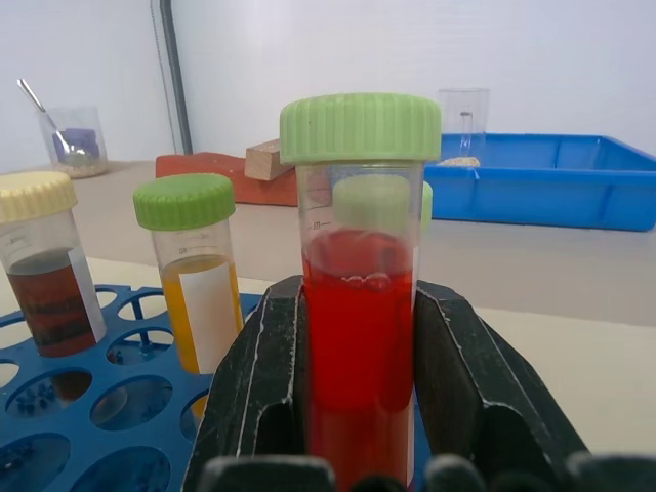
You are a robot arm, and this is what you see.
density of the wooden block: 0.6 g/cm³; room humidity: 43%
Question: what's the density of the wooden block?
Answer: 0.6 g/cm³

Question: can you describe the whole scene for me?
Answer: a black gripper is holding a clear tube of red liquid with a light green cap, close to the camera. to the left, a blue rack holds other capped tubes with dark and yellow-orange liquids. behind them on a pale work surface are a blue tray, a red object with a wooden block, and a couple of clear containers, against a white wall.

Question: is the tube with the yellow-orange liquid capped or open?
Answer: capped, with a green lid

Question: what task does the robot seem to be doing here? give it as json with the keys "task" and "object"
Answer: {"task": "picking up or placing a tube at a rack", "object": "capped plastic tube of red liquid"}

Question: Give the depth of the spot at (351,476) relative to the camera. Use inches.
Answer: 3 inches.

